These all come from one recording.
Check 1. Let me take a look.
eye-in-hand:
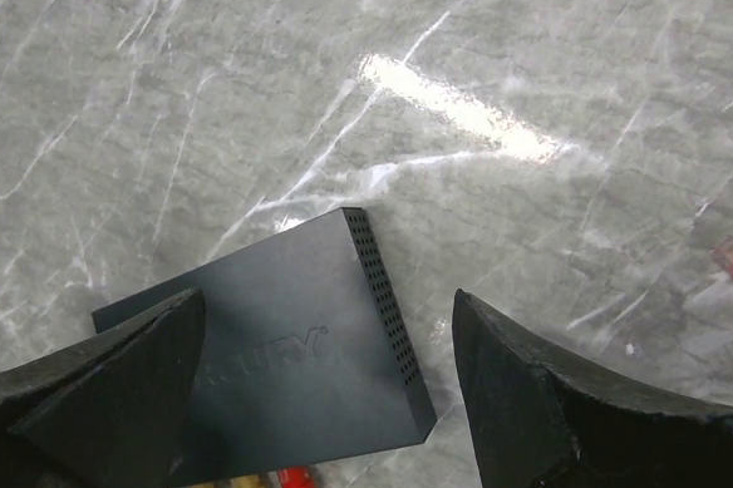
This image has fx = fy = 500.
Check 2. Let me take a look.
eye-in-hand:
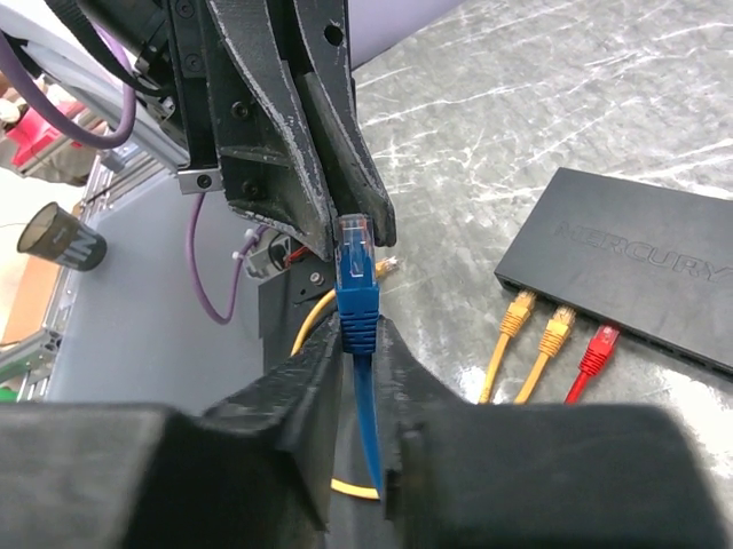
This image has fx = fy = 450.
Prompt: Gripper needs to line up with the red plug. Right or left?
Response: right

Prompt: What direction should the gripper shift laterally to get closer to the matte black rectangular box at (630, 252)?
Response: right

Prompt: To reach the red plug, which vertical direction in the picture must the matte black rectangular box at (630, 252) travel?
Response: down

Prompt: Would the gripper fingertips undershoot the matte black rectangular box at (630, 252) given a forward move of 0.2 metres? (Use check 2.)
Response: no

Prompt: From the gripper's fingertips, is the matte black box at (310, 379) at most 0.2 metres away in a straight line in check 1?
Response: yes

